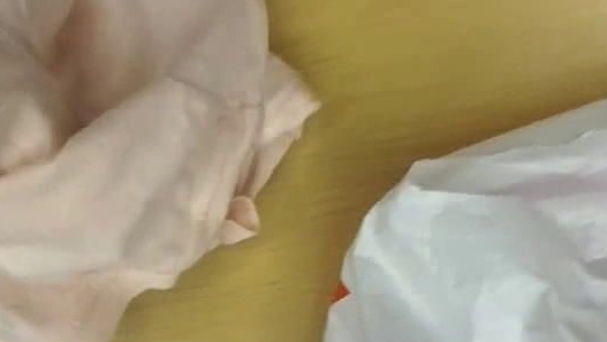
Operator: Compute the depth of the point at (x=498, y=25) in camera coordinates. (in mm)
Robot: about 407 mm
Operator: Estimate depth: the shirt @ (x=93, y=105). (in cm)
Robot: about 42 cm
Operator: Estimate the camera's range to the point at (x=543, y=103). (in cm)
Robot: about 42 cm
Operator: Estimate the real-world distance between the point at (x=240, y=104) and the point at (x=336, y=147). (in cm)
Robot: about 6 cm
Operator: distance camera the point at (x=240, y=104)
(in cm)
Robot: about 39 cm
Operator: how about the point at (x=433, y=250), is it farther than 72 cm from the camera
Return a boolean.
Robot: false
